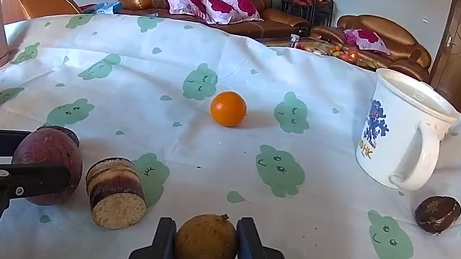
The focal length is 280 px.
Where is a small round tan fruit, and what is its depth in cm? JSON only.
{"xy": [206, 246], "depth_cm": 10.2}
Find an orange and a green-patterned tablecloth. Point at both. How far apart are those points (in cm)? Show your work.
Orange: at (228, 109), depth ≈ 27.6 cm
Green-patterned tablecloth: at (155, 76), depth ≈ 35.9 cm
Gap across the image ≈ 10.6 cm
Depth gap = 35.9 - 27.6 = 8.3 cm
Straight-line distance = √(gap across the image² + depth gap²) = √(10.6² + 8.3²) = 13.5 cm
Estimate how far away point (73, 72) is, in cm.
36.7
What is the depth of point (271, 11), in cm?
314.9
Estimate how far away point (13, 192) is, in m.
0.119
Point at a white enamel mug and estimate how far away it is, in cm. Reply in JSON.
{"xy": [403, 131], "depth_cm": 20.5}
